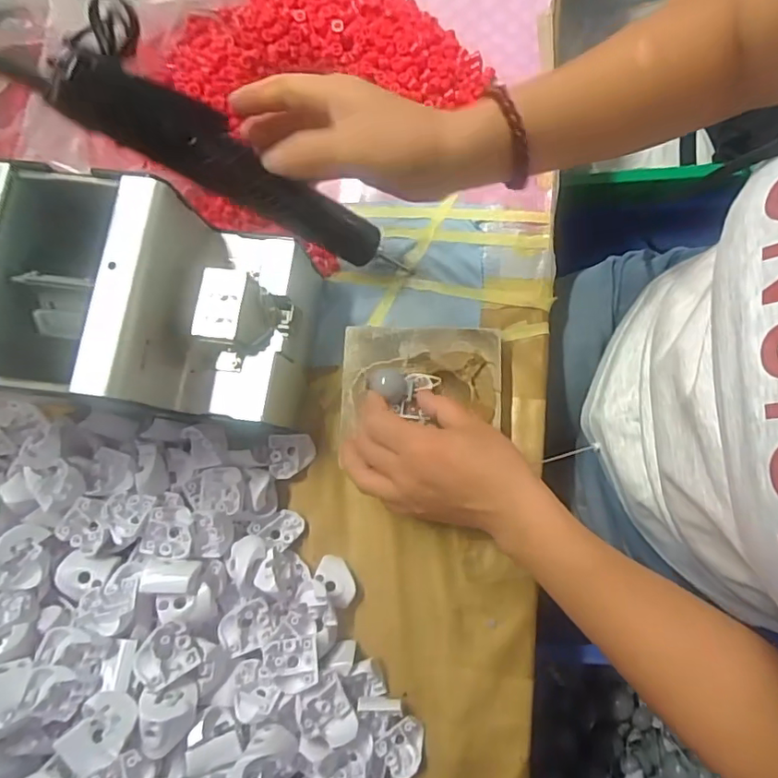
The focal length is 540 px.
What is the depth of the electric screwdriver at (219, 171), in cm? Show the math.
Opposite edges: (53, 68), (381, 236)
True size across the line of sight ≈ 23.9 cm
Apparent size = sqrt((381 - 53)^2 + (236 - 68)^2) = 369 px
Distance = focal length * true size / apparent size = 540 * 23.9 / 369 = 35.0 cm
